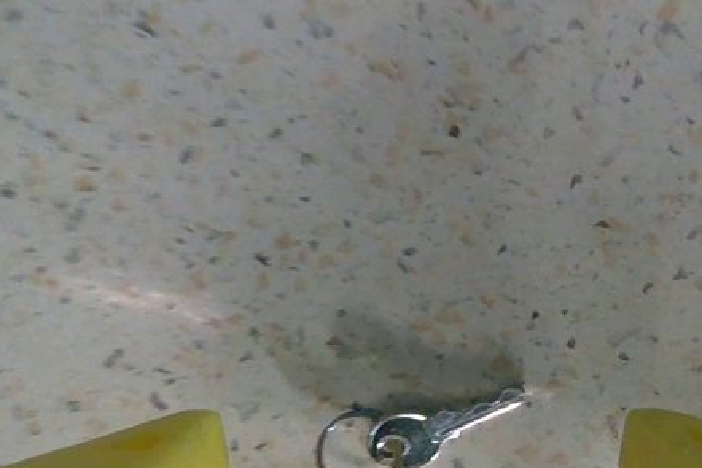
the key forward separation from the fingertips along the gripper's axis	1.7 cm
